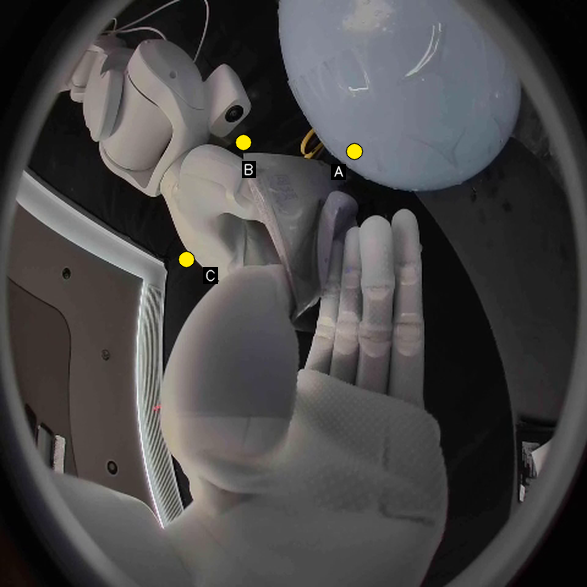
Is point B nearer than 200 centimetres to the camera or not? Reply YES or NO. YES
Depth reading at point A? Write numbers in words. eight centimetres
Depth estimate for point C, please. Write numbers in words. one hundred fourteen centimetres
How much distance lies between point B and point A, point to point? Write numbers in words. one hundred three centimetres
